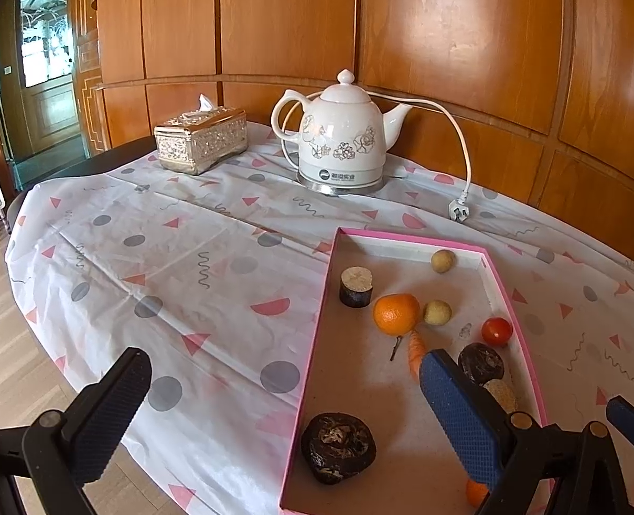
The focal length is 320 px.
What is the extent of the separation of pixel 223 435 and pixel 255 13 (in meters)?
0.78

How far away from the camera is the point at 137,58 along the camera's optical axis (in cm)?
82.0

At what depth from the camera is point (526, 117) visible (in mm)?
428

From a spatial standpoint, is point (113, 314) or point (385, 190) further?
point (385, 190)

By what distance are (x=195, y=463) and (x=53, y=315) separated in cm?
24.8

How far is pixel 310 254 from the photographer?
37.7 centimetres

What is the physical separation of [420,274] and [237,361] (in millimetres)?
220

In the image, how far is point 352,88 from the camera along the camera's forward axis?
463 mm

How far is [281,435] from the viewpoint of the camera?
0.20 m

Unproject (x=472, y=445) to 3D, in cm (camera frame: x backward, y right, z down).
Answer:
(-7.1, 4.5, 5.2)

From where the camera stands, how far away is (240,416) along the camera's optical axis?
8.21 inches

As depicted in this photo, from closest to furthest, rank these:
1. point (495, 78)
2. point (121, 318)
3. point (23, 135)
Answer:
point (121, 318) < point (495, 78) < point (23, 135)

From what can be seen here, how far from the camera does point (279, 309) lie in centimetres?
30.3

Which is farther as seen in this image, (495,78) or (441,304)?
(495,78)

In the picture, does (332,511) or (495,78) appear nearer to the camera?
(332,511)

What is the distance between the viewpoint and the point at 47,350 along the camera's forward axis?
251 mm

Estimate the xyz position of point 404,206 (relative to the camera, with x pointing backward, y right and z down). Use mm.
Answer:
(-450, 127, -73)

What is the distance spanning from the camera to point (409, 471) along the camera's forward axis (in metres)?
0.18

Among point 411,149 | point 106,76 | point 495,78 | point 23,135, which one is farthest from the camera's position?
point 23,135

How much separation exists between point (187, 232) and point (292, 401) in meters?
0.28

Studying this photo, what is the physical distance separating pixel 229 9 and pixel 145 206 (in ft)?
1.78

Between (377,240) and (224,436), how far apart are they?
0.26 meters

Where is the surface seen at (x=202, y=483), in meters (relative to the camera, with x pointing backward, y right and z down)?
(-0.175, -0.076, 0.160)
